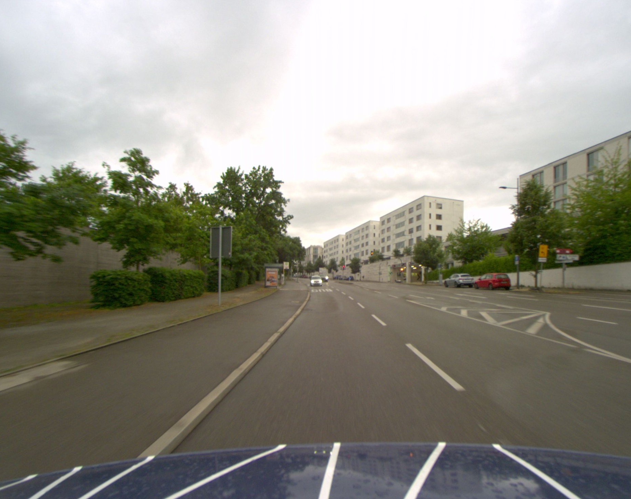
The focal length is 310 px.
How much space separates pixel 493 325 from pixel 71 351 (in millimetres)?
11421

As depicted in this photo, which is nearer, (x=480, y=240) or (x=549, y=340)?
(x=549, y=340)

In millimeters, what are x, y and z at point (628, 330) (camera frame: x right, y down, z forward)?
(9132, 2334, 8155)

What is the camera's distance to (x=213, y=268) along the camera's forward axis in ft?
96.5

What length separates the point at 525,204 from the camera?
24147mm

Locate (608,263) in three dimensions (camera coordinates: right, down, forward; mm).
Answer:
(22996, 1120, 22680)

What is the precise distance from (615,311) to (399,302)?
33.7 ft

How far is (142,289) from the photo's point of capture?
15.1m

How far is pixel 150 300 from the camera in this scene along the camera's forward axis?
17042 mm

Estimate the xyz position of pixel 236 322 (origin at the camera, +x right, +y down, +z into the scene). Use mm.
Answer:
(-2885, 2764, 11529)

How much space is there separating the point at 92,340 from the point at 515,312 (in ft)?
49.5

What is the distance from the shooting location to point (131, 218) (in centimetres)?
1493

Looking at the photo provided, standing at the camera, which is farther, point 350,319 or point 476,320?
point 350,319

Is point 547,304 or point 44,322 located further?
point 547,304

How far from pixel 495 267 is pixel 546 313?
95.3 ft

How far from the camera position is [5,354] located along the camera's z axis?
647 centimetres

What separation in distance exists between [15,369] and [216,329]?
190 inches

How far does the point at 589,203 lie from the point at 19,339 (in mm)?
32741

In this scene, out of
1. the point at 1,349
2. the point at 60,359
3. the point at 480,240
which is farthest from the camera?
the point at 480,240

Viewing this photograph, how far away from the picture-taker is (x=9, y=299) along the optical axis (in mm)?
13332

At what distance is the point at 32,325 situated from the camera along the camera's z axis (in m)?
10.1

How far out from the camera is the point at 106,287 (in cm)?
1342

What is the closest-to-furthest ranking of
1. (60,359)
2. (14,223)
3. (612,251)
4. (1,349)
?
1. (60,359)
2. (1,349)
3. (14,223)
4. (612,251)
